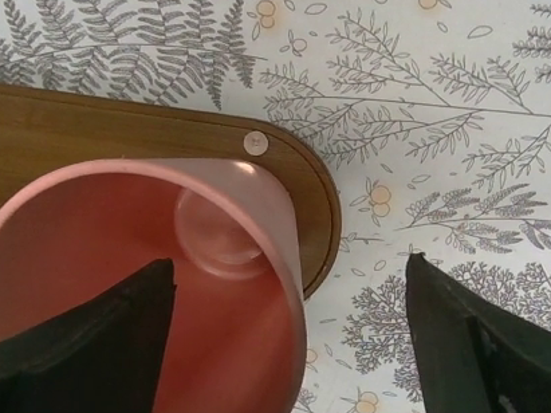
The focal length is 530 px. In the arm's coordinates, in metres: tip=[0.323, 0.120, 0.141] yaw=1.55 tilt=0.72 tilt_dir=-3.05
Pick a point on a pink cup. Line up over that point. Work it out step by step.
Pink cup: pixel (86, 224)
Spot straight below the gripper: (289, 270)
Gap right in the image ≈ -0.070 m
Gap up in the image ≈ 0.008 m
Image right, in the arm's axes = (cos(yaw), sin(yaw)) = (cos(1.55), sin(1.55)) = (0.021, 1.000)
Image up, in the arm's axes = (-sin(yaw), cos(yaw)) = (-1.000, 0.021)
Move = gap right · image right + gap up · image up = -0.070 · (0.021, 1.000) + 0.008 · (-1.000, 0.021) = (-0.009, -0.070) m
Target = tip + move = (0.323, 0.120) + (-0.009, -0.070) = (0.314, 0.050) m
Length of the move = √((-0.009)² + (-0.070)²) = 0.071 m
Lined up before moving (within 0.02 m)? 0.071 ≥ 0.02, so no
